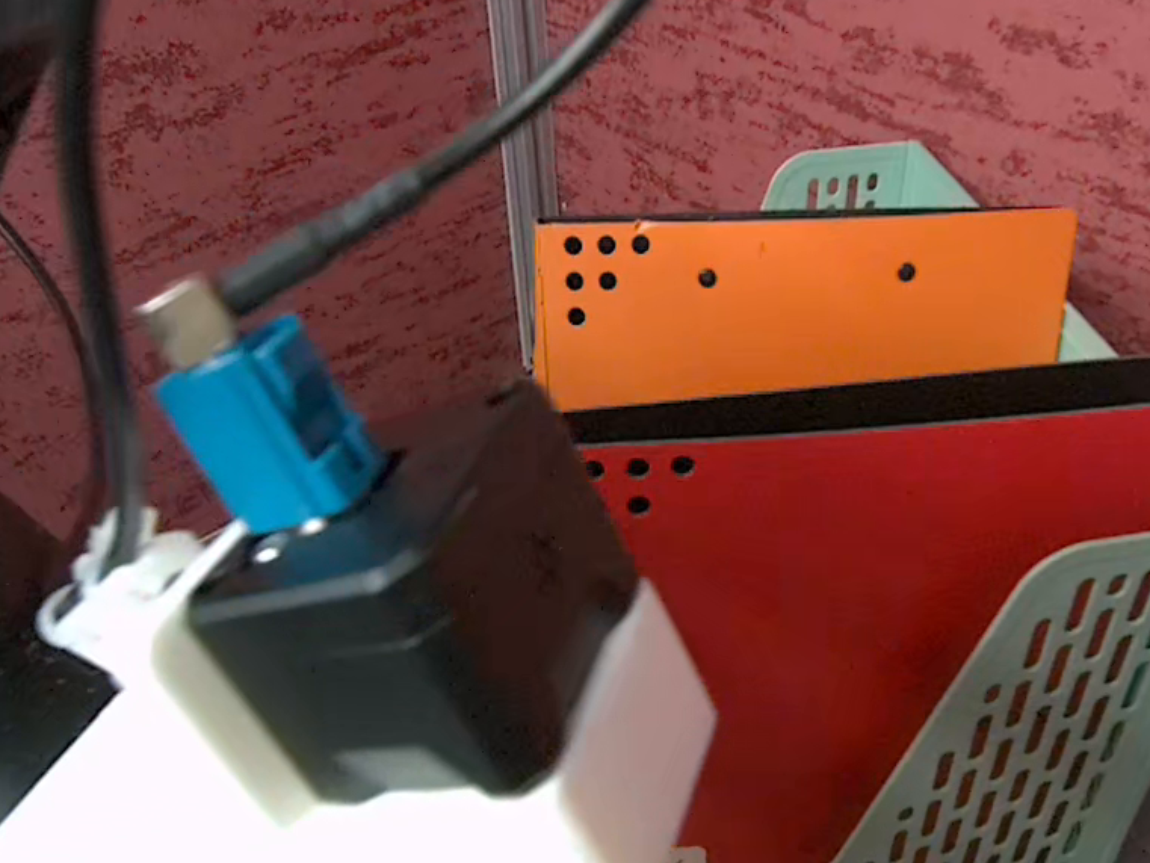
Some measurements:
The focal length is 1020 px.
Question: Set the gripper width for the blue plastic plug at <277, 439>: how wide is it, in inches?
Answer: 0.6 in

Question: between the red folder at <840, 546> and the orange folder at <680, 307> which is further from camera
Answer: the orange folder

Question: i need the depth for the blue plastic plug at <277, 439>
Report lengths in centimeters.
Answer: 9.1 cm

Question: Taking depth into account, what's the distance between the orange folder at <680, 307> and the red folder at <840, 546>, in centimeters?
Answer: 14.4 cm

